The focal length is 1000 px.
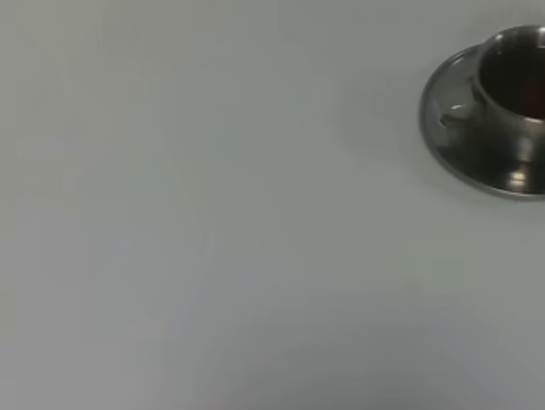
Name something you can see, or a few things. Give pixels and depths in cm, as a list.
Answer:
- round saucer (465, 144): 44.3 cm

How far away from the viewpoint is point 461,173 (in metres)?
0.439

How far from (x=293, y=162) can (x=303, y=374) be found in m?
0.107

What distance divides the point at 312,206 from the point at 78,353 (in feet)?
0.382

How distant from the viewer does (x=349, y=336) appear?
1.310 ft

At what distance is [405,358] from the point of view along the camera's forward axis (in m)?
0.393

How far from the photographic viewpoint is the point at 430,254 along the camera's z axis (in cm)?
42.2

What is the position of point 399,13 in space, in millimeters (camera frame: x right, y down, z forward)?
(65, -98, 508)

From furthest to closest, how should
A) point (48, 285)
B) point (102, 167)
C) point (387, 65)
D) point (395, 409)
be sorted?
point (387, 65)
point (102, 167)
point (48, 285)
point (395, 409)

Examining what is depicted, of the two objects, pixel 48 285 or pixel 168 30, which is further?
pixel 168 30

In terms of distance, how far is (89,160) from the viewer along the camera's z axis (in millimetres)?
456

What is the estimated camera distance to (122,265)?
423mm

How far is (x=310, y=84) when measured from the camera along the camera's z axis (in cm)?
48.1

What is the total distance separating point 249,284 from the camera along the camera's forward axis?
0.415 metres

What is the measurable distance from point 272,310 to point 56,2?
0.693 ft

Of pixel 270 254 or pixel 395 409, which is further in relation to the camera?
pixel 270 254

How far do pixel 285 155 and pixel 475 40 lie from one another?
0.120m

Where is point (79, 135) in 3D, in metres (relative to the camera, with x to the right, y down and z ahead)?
(-0.088, -0.032, 0.465)
